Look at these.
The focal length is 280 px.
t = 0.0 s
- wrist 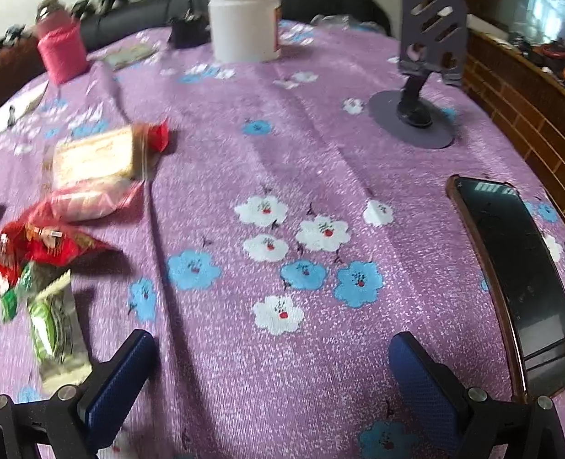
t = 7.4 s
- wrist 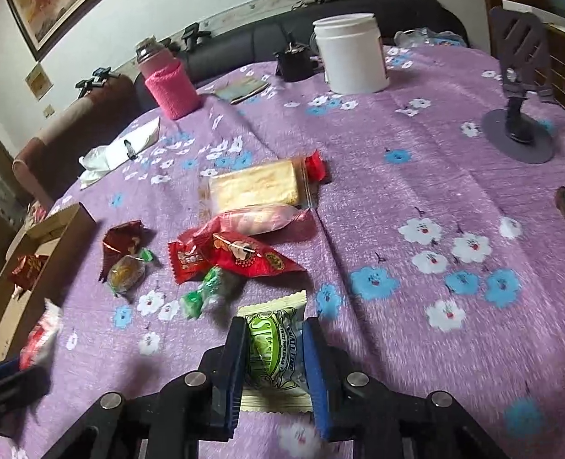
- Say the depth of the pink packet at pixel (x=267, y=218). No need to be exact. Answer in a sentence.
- The range from the camera to the pink packet at pixel (x=267, y=218) is 190 mm.
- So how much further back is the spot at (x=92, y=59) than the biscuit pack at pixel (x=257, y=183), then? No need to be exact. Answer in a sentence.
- Behind the biscuit pack at pixel (x=257, y=183), at a greater camera distance, sits the spot at (x=92, y=59), by 1191 mm.
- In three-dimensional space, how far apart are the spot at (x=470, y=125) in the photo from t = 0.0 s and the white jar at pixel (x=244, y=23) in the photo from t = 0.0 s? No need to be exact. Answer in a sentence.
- Taking depth into account, the spot at (x=470, y=125) in the photo from t = 0.0 s and the white jar at pixel (x=244, y=23) in the photo from t = 0.0 s are 267 mm apart.
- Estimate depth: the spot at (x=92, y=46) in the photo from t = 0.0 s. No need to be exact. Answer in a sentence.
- From the look of it, the spot at (x=92, y=46) in the photo from t = 0.0 s is 952 mm from the camera.
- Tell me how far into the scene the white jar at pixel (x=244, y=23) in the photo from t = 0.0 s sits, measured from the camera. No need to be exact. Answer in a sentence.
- The white jar at pixel (x=244, y=23) in the photo from t = 0.0 s is at a depth of 255 mm.
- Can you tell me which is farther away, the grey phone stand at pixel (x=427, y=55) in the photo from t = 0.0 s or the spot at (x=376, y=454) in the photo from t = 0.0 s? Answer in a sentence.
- In terms of distance to the camera, between the grey phone stand at pixel (x=427, y=55) in the photo from t = 0.0 s and the spot at (x=376, y=454) in the photo from t = 0.0 s the larger belongs to the grey phone stand at pixel (x=427, y=55) in the photo from t = 0.0 s.
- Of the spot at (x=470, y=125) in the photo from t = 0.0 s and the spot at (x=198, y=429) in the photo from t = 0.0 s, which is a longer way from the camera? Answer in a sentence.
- Of the spot at (x=470, y=125) in the photo from t = 0.0 s and the spot at (x=198, y=429) in the photo from t = 0.0 s, the camera is farther from the spot at (x=470, y=125) in the photo from t = 0.0 s.
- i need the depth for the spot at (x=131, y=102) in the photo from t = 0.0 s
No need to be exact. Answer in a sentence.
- The camera's distance to the spot at (x=131, y=102) in the photo from t = 0.0 s comes out to 241 mm.
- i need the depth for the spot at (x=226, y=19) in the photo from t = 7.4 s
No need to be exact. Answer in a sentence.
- Seen from the camera, the spot at (x=226, y=19) in the photo from t = 7.4 s lies at a depth of 1268 mm.
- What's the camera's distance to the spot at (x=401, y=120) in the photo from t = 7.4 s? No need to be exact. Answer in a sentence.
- The camera's distance to the spot at (x=401, y=120) in the photo from t = 7.4 s comes out to 259 mm.
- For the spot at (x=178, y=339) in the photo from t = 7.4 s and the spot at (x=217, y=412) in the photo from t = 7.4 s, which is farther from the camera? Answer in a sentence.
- In terms of distance to the camera, between the spot at (x=178, y=339) in the photo from t = 7.4 s and the spot at (x=217, y=412) in the photo from t = 7.4 s the larger belongs to the spot at (x=178, y=339) in the photo from t = 7.4 s.
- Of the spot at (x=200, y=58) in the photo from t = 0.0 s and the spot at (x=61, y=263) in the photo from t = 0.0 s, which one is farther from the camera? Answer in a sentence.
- Of the spot at (x=61, y=263) in the photo from t = 0.0 s and the spot at (x=200, y=58) in the photo from t = 0.0 s, the one sitting further away is the spot at (x=200, y=58) in the photo from t = 0.0 s.
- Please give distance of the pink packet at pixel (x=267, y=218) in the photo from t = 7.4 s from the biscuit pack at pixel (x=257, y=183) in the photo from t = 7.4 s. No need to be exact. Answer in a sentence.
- The Euclidean distance from the pink packet at pixel (x=267, y=218) in the photo from t = 7.4 s to the biscuit pack at pixel (x=257, y=183) in the photo from t = 7.4 s measures 42 mm.
